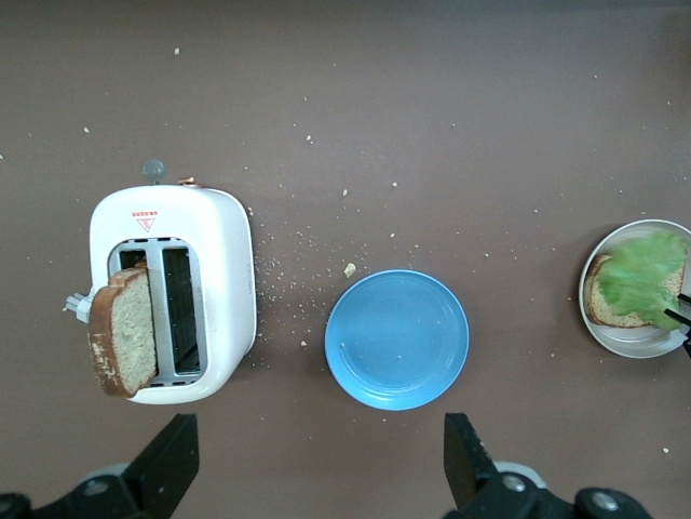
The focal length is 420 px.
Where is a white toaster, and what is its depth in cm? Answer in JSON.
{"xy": [220, 250], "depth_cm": 41.8}
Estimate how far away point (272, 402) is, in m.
0.596
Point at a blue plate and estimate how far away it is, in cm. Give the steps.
Location: (397, 338)
Endpoints: (324, 340), (469, 340)
Span in the image = 469 − 324 = 145 px
Real span ≈ 20.0 cm
Depth = focal length × real span / span in the image = 420 × 20.0 / 145 = 57.9 cm
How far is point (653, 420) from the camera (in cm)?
63.1
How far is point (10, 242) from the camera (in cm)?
55.0
